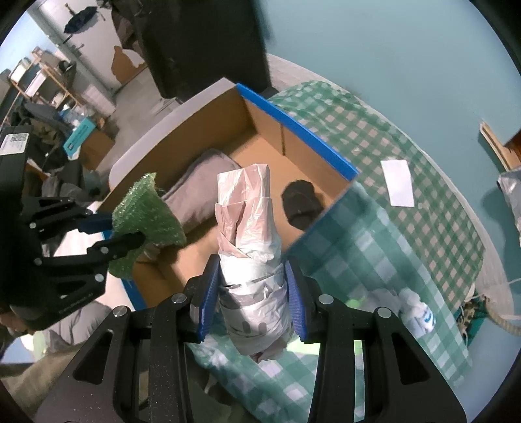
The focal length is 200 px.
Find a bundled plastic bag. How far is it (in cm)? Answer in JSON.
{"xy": [252, 294], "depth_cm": 9.3}
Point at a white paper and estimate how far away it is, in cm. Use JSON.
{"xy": [397, 173], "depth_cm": 59.8}
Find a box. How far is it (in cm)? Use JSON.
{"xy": [227, 118], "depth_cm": 31.2}
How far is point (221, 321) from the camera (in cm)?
27.8
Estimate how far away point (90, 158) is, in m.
1.378
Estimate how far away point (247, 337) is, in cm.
9.6
